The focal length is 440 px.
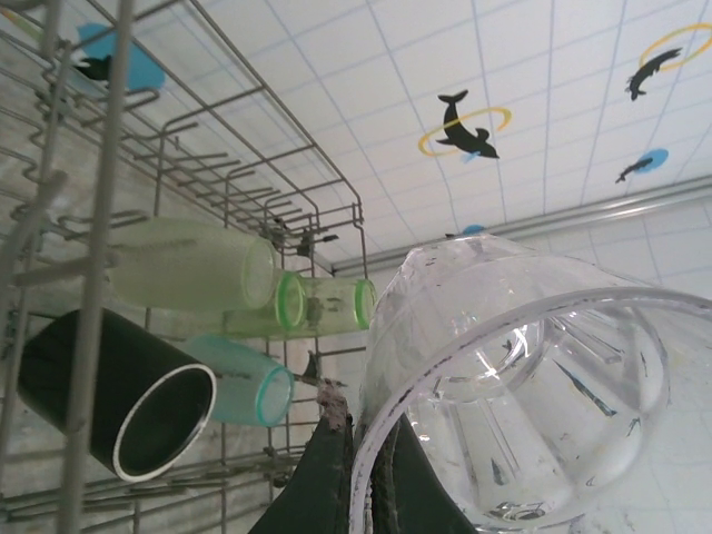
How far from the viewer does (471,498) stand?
158 mm

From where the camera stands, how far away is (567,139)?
0.637 m

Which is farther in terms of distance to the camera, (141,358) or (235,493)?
(235,493)

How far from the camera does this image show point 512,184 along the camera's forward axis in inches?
29.14

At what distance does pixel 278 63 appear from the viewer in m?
0.462

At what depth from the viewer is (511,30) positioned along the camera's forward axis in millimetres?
451

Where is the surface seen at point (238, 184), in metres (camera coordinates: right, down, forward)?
(-0.166, -0.121, 0.623)

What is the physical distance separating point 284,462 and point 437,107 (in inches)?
19.69

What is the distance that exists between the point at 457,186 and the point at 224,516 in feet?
1.895

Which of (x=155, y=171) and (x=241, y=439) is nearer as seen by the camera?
(x=155, y=171)

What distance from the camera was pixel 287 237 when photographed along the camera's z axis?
0.657 m

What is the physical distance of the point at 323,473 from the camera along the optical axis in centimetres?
6.3

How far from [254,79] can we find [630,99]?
48.4cm

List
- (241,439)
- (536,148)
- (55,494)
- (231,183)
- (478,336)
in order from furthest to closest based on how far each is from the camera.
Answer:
(536,148)
(231,183)
(241,439)
(55,494)
(478,336)

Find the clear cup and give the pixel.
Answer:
(523, 389)

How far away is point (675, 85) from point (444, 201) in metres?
0.356

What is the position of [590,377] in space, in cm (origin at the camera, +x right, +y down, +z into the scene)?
(8.3, 3.8, 15.3)

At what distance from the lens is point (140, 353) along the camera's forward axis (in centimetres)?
27.5
